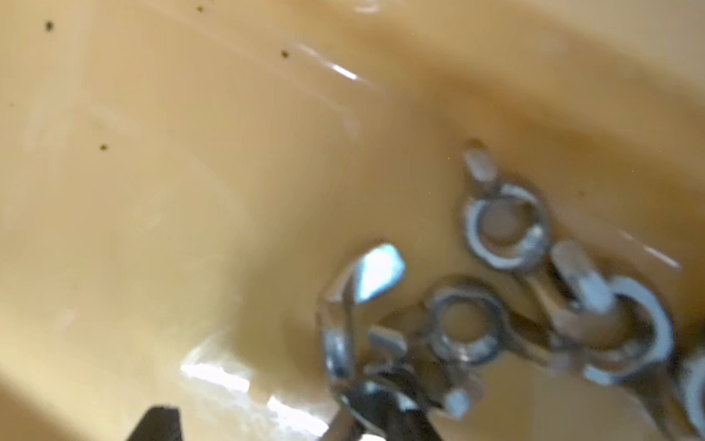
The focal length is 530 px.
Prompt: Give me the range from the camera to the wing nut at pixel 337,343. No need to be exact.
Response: 111mm

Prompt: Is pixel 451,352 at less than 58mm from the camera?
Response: No

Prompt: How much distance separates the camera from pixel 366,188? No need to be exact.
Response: 108mm

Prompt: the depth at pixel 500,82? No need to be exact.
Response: 102mm

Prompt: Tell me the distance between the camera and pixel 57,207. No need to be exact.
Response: 116mm

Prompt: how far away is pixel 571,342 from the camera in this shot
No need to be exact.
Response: 106mm

